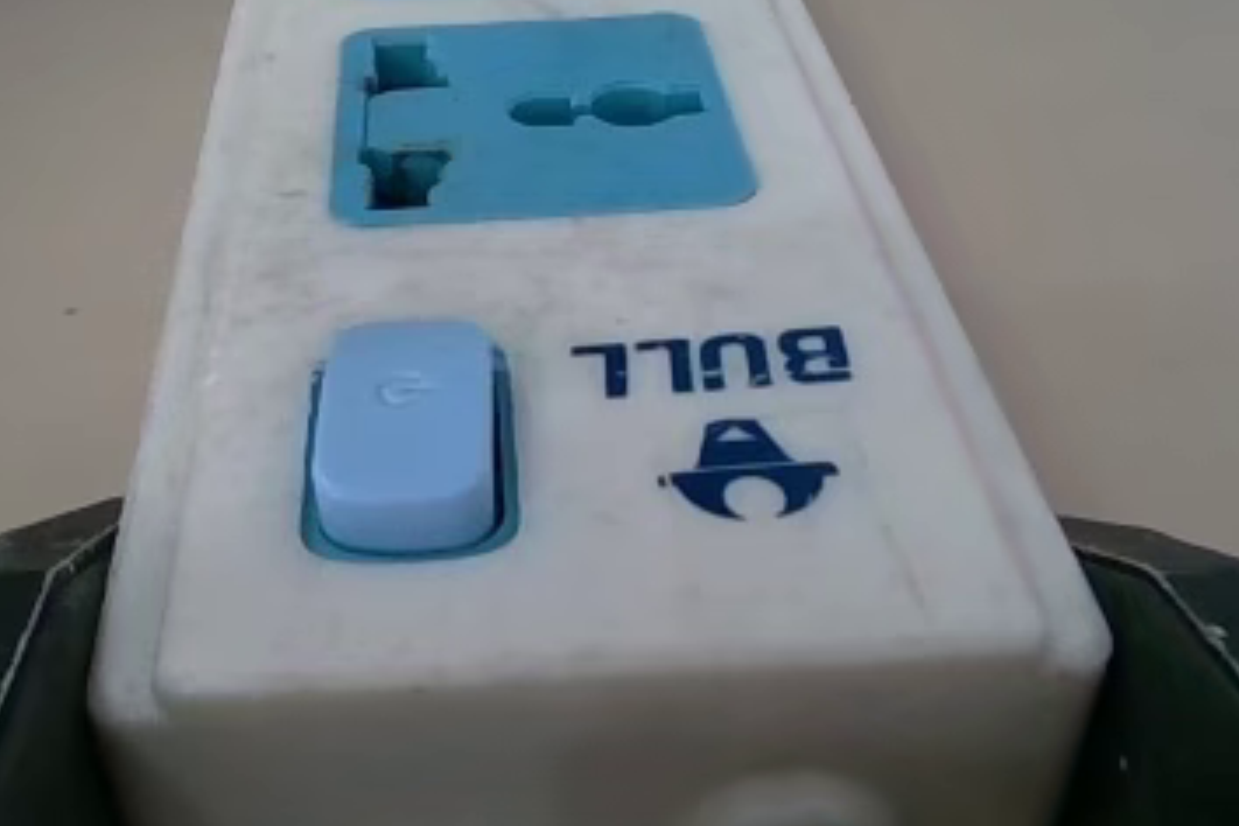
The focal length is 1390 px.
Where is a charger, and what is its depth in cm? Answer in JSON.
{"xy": [603, 603], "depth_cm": 7.3}
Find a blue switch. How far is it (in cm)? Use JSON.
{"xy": [400, 481], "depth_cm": 7.6}
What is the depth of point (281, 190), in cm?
10.5
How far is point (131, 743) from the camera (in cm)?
7.1
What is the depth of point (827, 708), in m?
0.071
